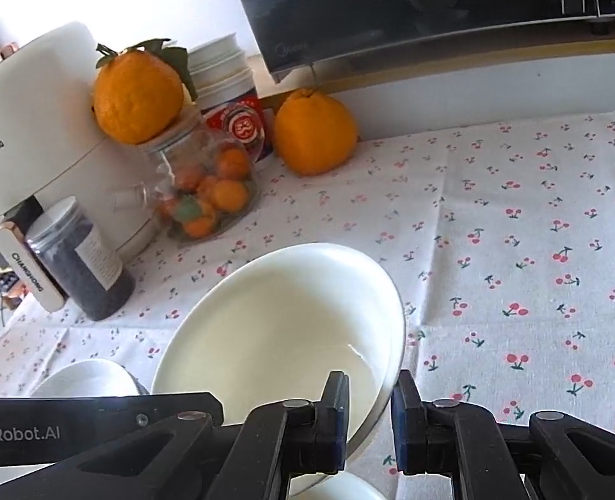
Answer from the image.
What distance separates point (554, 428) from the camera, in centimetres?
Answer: About 7.7 centimetres from the camera.
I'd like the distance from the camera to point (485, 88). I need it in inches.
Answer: That's 19.6 inches.
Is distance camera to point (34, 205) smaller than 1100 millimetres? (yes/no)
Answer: Yes.
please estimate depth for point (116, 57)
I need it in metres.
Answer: It's 0.435 metres away.
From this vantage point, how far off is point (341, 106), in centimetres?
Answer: The depth is 51.8 centimetres.
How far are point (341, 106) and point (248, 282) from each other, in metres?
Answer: Around 0.376 metres, point to point.
